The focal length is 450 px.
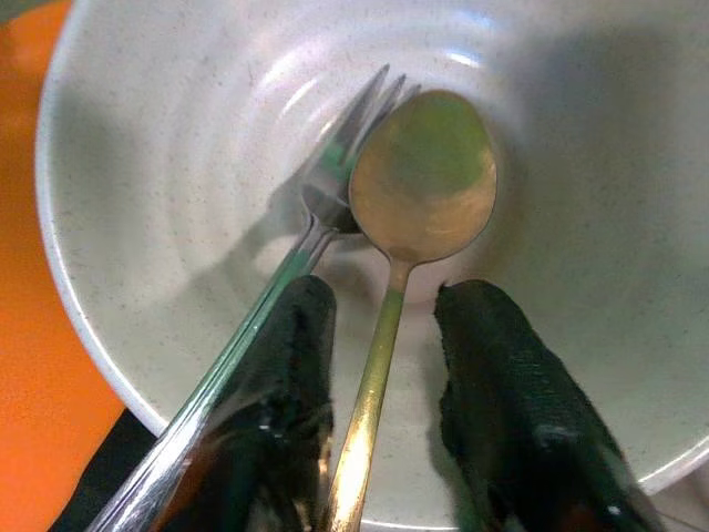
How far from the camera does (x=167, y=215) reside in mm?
130

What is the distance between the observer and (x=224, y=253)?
13.8 centimetres

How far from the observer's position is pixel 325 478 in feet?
0.26

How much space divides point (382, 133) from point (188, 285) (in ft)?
0.23

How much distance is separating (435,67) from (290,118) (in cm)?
4.9

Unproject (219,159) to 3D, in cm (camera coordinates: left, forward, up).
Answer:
(4.3, 14.1, 3.3)

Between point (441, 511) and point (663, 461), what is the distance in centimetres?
4.4

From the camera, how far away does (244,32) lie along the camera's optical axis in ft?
0.43

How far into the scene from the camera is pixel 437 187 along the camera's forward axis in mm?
116

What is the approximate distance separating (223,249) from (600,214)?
0.364 feet

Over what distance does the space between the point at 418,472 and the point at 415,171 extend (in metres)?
0.07

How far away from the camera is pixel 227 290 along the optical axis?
132mm

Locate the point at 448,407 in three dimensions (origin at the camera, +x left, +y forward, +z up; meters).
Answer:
(-0.018, 0.085, -0.027)

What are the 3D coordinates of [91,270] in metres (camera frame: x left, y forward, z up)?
(0.062, 0.106, -0.002)

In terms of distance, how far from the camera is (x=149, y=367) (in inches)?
4.07

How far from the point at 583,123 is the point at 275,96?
95 millimetres

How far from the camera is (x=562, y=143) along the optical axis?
0.14m

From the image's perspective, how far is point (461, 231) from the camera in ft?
0.40
